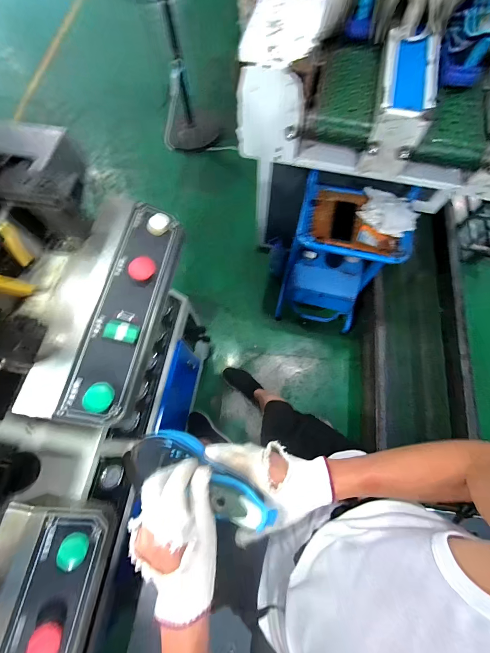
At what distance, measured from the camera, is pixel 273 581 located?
44.8 cm

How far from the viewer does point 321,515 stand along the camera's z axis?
44.6 cm

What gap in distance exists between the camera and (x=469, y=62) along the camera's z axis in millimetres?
587

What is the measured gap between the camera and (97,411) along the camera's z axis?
1.395 feet

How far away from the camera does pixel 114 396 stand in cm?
44.5

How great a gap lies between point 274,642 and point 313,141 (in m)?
1.006

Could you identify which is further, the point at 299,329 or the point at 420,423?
the point at 299,329

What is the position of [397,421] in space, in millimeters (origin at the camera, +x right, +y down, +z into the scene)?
(613, 381, 1101)

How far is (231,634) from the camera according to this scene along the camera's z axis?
0.555 metres

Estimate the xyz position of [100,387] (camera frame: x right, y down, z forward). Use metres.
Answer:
(-0.224, 0.094, 0.423)

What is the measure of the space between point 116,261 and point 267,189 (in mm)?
874

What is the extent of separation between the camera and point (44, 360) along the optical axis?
17.32 inches

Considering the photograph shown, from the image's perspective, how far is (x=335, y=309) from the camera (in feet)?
4.569

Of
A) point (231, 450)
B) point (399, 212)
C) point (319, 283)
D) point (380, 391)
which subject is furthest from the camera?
point (319, 283)

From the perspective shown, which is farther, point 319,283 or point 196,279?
point 196,279

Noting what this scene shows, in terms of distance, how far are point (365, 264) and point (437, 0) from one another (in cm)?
79.8

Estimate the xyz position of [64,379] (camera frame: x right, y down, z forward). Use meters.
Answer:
(-0.288, 0.085, 0.437)

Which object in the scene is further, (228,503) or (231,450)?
(231,450)

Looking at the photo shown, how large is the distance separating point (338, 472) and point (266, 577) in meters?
0.231

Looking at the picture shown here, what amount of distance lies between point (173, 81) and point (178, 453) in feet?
6.744

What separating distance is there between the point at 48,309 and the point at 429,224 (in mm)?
1679

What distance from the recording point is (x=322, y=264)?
4.295 ft

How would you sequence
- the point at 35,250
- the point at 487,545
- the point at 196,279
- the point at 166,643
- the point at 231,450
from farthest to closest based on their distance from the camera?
1. the point at 196,279
2. the point at 35,250
3. the point at 231,450
4. the point at 166,643
5. the point at 487,545
